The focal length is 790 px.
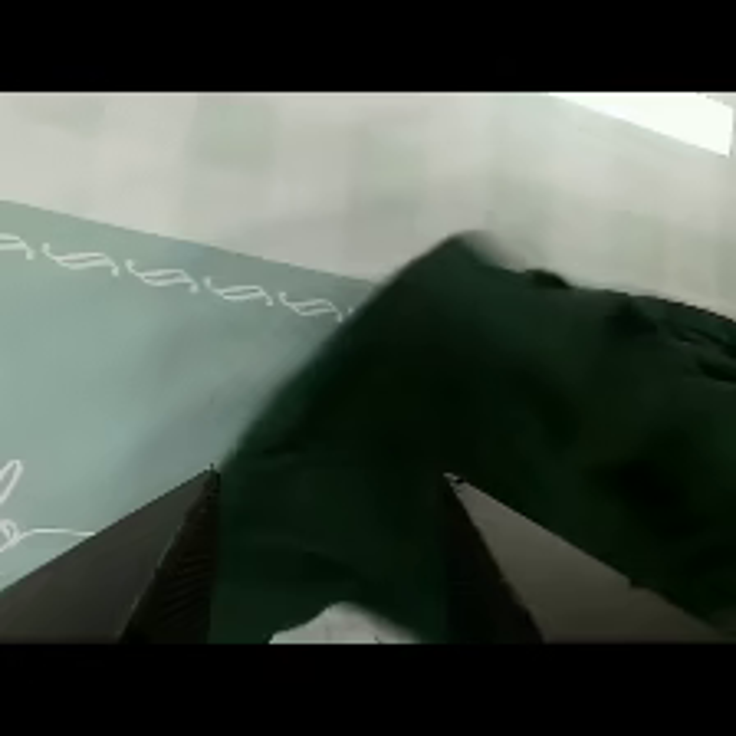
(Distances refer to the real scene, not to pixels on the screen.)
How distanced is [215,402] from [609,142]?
27.7cm

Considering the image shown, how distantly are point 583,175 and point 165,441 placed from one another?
275mm

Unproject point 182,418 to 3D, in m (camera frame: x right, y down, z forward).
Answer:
(-0.070, 0.017, 0.344)

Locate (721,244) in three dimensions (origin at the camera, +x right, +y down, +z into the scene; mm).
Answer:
(226, -82, 472)

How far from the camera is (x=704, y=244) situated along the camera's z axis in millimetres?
468

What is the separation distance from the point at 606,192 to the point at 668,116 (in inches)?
2.84

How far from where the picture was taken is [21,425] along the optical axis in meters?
0.320

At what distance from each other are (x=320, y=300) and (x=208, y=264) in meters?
0.055

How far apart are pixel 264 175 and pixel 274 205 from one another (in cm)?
1.5

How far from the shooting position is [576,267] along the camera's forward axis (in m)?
0.434

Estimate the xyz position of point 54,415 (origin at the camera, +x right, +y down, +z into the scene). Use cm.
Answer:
(-11.9, 1.4, 32.6)

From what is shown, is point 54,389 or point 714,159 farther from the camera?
point 714,159

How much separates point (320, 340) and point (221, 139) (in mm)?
105

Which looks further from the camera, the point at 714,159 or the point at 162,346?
the point at 714,159

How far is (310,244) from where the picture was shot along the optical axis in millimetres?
380

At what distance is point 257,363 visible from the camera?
36.1 centimetres

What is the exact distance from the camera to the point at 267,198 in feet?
1.234

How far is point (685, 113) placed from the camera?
1.567 ft

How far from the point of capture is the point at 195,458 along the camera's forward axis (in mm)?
343

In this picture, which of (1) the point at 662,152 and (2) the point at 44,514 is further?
(1) the point at 662,152

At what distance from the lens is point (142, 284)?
34.8cm
